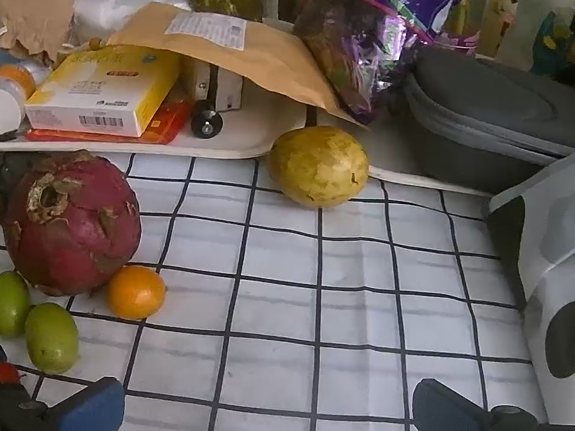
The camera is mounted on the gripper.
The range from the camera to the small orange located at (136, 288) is 21.7 centimeters.
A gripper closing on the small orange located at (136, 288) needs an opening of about 3.1 centimeters.
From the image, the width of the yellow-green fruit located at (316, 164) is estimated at 6.3 centimeters.
